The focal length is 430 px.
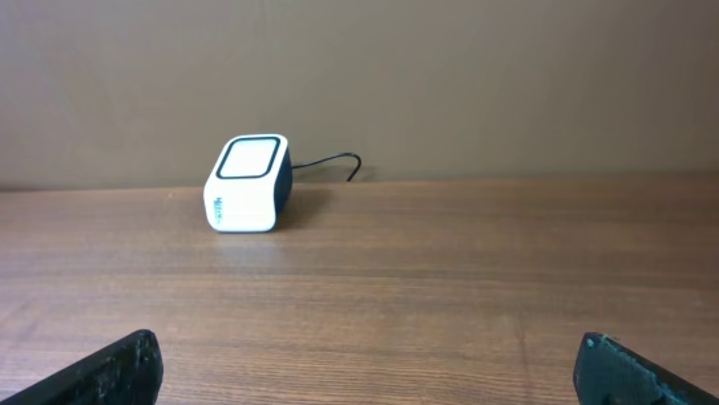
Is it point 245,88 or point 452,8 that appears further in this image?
point 245,88

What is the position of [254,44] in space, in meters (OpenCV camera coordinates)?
(-0.140, -0.213, 0.577)

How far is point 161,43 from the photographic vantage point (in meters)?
0.595

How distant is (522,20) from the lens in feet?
1.684

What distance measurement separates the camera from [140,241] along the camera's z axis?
1.769 feet

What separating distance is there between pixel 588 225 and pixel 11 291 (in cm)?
63.1

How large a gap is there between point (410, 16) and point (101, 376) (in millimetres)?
536

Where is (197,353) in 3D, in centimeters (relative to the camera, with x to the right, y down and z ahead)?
(-13.2, 12.4, 35.6)

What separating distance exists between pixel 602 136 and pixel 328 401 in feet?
1.610

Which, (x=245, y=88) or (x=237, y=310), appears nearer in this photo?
(x=237, y=310)

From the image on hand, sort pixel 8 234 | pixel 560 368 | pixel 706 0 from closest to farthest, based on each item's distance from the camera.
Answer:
pixel 560 368 < pixel 706 0 < pixel 8 234

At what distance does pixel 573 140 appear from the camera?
57.3 cm

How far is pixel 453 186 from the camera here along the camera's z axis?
591 mm

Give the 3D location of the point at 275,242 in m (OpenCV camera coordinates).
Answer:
(-0.097, 0.046, 0.504)

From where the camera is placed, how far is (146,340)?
0.299ft

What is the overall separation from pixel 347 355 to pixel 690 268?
0.324 metres

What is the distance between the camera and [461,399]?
0.965ft

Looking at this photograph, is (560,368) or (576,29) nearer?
(560,368)

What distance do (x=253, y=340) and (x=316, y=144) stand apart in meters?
0.336

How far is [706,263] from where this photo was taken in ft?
1.297

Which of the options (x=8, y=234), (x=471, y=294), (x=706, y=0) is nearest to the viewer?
(x=471, y=294)

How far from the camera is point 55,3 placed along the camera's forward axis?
1.934 ft

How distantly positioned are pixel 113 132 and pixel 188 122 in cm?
12.9
